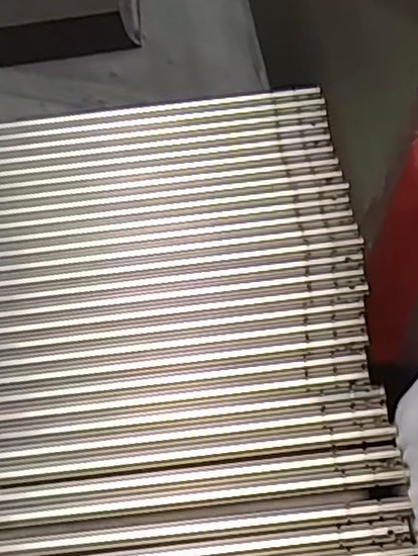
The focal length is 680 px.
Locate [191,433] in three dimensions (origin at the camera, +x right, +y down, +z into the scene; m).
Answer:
(-0.007, 0.061, 0.263)

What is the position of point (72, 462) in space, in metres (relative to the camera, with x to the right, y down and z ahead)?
(-0.052, 0.072, 0.264)

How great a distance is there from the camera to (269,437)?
25.8 centimetres

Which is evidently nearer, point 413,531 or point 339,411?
point 413,531

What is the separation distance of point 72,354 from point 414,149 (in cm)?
48.1

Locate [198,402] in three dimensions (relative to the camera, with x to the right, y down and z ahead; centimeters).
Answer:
(-0.4, 5.0, 26.9)

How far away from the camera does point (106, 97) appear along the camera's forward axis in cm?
37.0

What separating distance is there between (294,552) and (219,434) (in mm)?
53

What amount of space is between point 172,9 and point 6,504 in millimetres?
285

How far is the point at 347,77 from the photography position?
129.1 centimetres

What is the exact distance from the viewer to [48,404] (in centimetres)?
27.9

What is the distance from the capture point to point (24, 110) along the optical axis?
1.210 ft

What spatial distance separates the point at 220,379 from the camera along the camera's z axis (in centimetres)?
27.3

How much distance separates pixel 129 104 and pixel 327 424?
0.198 metres

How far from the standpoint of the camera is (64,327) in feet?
0.970

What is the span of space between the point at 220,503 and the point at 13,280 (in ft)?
0.464

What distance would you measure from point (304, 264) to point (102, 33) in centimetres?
18.0

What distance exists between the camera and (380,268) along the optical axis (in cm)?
69.8

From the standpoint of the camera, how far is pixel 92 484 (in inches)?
10.18
